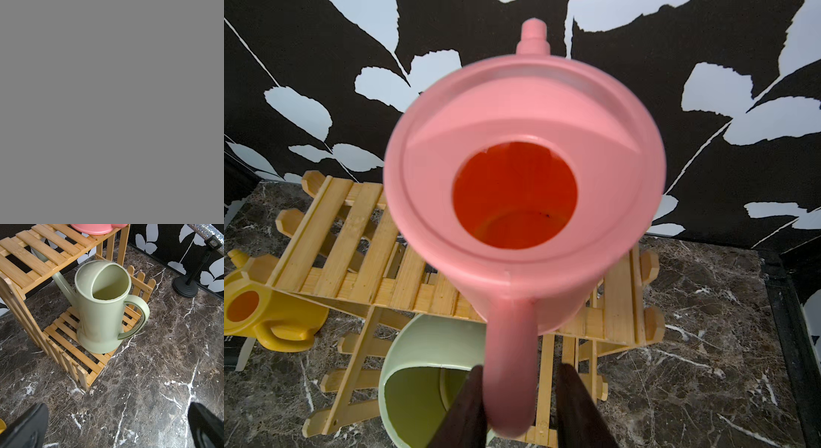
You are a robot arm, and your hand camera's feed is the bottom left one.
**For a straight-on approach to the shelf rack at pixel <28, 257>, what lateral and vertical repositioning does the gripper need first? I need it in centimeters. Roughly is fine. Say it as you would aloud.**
thirteen centimetres to the left; seven centimetres up

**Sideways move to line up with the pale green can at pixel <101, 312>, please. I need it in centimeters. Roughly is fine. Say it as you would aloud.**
three centimetres to the left

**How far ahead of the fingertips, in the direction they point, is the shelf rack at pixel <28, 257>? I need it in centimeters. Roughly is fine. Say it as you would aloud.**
eighteen centimetres

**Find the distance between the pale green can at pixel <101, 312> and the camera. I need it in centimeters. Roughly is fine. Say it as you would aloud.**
twenty-nine centimetres

